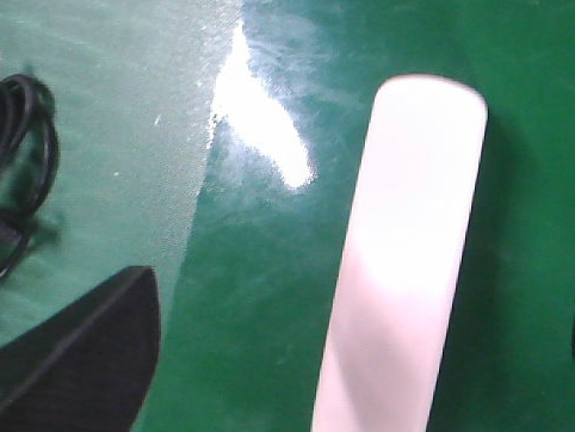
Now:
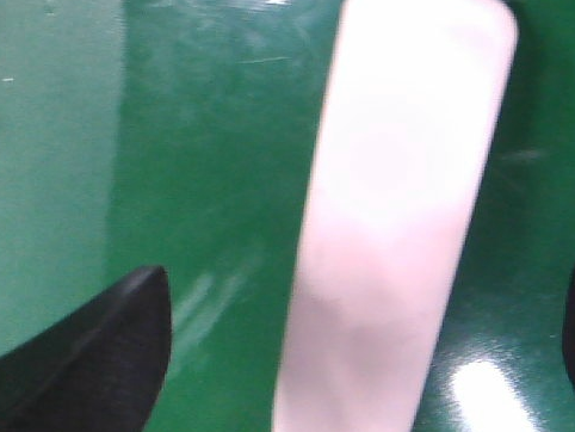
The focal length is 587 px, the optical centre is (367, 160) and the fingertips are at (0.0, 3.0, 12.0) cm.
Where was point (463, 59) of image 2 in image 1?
[452, 127]
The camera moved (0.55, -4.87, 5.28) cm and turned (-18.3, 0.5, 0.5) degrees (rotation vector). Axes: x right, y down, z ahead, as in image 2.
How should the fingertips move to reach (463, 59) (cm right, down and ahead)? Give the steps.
Match in image 1: (452, 127)
Lens distortion: small
Without the rotation = (452, 127) rotated by (18.3, -0.5, -0.5) degrees = (452, -72)
Parallax in y = -72 - 59 = -131 px
Pixels from centre = -72 - 160 = -232 px
Depth = (focal length * move down - pixels from centre * move ahead) / parallax = (587 * (-4.87) - (-232) * 5.28) / (-131) = (-2858.69 - (-1224.96)) / (-131) = -1633.73 / (-131) = 12.5 cm
Right of the camera = (x - centre x) * depth / focal length = (463 - 367) * 12.5 / 587 = 2.0 cm
Down from the camera = (y - centre y) * depth / focal length = (59 - 160) * 12.5 / 587 = -2.2 cm
From the fingertips = (right, down, depth) - fingertips = (2.0, -2.2, 12.5) - (0.0, 3.0, 12.0) = (2.0, -5.2, 0.5) cm
Between the fingers? no
